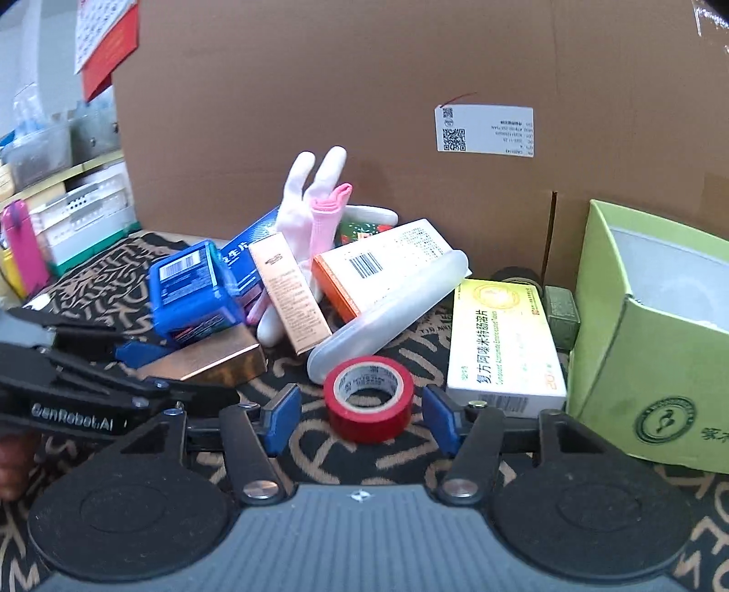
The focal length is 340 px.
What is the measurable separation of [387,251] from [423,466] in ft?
0.53

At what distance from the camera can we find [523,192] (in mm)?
236

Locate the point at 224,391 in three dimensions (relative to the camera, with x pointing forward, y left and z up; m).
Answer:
(0.156, 0.068, -0.043)

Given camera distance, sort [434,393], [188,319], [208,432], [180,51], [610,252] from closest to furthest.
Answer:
[208,432], [434,393], [610,252], [188,319], [180,51]

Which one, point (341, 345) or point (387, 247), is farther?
point (387, 247)

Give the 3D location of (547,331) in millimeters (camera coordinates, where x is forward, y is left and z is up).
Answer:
(188, -118, -16)

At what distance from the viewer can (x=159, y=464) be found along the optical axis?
0.182 feet

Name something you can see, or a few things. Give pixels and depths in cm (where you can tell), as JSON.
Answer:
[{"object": "open green box", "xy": [656, 355]}, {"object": "white tube case", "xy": [392, 314], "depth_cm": 20.7}, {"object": "red tape roll", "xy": [369, 396], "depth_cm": 17.8}, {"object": "orange-white box", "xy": [383, 264], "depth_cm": 24.5}, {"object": "yellow medicine box", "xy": [506, 346], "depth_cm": 18.0}, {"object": "cardboard wall", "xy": [365, 114], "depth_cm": 26.0}]

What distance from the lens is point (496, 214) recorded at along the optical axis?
25.7 cm

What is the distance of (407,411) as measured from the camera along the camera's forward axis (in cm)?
15.8

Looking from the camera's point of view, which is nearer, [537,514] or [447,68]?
[537,514]

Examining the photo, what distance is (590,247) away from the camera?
196 millimetres

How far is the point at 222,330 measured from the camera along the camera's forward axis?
0.21m

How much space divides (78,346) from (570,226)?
1.172 ft

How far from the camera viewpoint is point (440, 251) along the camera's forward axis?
0.27 metres

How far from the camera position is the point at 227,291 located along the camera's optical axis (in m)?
0.20

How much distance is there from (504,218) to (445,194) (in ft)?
0.18

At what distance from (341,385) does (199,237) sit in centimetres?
38.5
